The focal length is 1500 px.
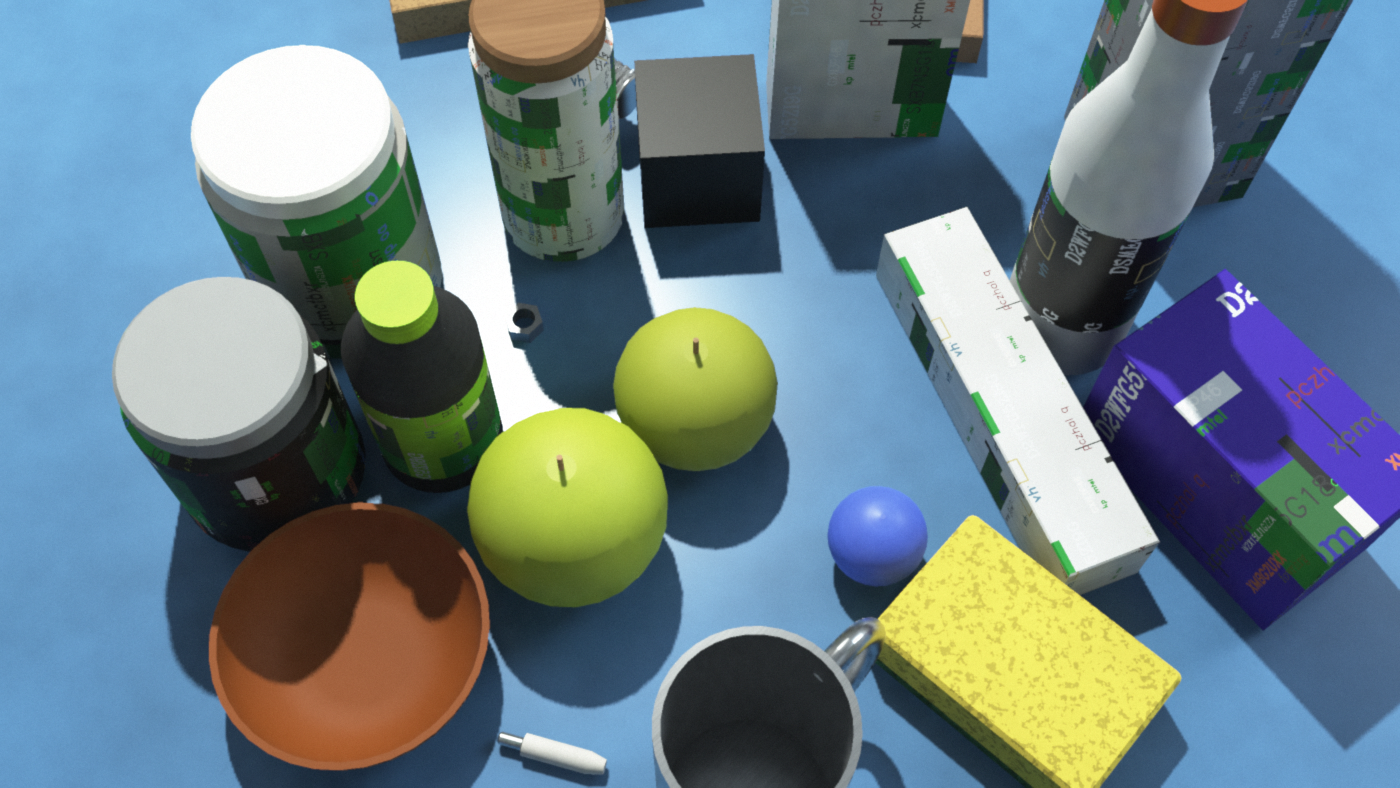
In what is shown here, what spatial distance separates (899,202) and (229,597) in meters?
0.370

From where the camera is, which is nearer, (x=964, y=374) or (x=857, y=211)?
(x=964, y=374)

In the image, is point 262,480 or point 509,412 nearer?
point 262,480

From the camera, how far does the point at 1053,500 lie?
63.5 centimetres

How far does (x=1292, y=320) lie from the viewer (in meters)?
0.721

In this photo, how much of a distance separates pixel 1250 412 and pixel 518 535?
0.300 metres

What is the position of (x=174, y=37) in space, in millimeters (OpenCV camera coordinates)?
(-281, -190, 799)

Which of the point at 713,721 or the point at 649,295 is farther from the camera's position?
the point at 649,295

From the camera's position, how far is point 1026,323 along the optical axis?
676mm

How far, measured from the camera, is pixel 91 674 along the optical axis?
2.087 ft

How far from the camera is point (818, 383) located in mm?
703

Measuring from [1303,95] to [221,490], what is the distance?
1.885 feet

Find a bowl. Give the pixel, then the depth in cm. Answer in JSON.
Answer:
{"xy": [349, 636], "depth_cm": 64.0}

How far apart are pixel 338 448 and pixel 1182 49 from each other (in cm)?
36.9

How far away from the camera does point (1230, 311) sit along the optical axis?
2.072 ft

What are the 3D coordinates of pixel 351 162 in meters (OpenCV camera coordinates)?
(-0.141, -0.093, 0.604)

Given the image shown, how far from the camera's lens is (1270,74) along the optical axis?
2.171 feet

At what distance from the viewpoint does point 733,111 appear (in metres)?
0.705

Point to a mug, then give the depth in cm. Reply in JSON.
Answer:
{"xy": [764, 710], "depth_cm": 60.9}
